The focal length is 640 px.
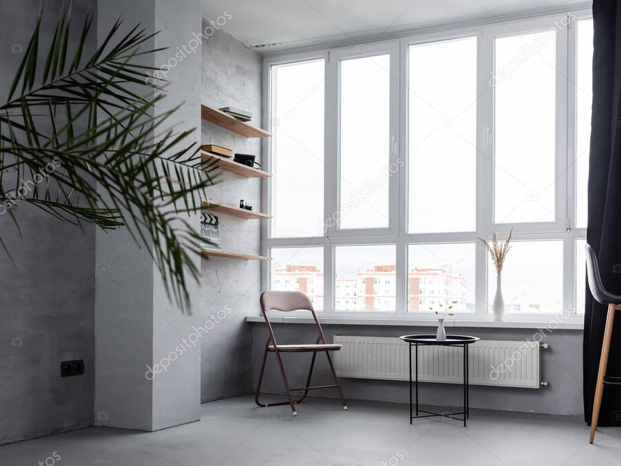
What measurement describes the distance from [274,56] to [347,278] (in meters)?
2.12

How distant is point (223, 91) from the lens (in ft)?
17.3

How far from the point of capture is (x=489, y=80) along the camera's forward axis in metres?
4.95

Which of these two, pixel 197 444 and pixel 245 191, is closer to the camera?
pixel 197 444

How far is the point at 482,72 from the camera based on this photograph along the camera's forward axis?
16.3ft

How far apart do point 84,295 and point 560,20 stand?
12.8 feet

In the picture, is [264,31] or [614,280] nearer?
[614,280]

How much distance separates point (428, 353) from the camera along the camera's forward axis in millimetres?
4729

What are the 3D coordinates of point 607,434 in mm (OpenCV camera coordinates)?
(1781, 1212, 3805)

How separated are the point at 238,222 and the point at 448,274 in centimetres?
177

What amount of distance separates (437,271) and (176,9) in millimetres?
2726

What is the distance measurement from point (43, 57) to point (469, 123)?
3.08m

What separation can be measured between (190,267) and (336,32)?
186 inches

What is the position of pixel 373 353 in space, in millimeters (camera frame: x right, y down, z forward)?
(486, 934, 4940)

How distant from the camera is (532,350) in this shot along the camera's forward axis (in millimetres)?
4410

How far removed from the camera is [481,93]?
497cm

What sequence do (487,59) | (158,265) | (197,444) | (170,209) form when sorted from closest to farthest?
(158,265), (197,444), (170,209), (487,59)

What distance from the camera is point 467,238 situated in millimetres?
4944

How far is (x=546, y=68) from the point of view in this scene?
4780 millimetres

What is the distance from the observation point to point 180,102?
4.15 metres

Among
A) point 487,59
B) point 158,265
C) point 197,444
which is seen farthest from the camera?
point 487,59

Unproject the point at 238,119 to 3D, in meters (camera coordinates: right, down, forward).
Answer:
(-0.56, -0.90, 5.07)
